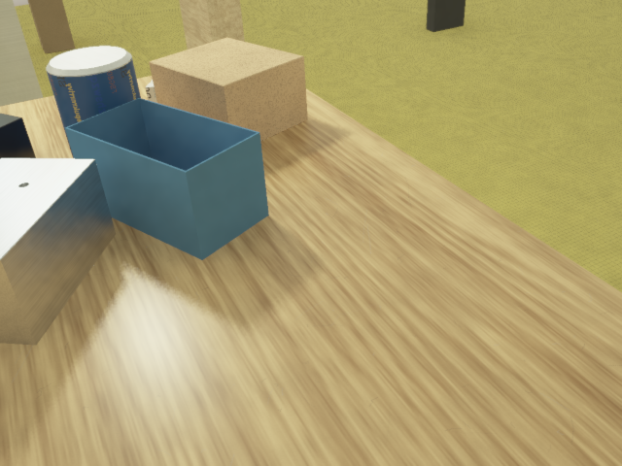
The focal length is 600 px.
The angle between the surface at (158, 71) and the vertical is 1°.
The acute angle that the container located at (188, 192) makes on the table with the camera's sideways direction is 38°.
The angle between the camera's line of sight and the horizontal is 34°.
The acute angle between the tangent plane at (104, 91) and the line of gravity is 0°.
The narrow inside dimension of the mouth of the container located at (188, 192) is 3in.
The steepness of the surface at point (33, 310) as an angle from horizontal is 90°.
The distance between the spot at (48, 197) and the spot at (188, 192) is 4in.
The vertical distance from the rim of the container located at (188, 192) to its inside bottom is 3in.
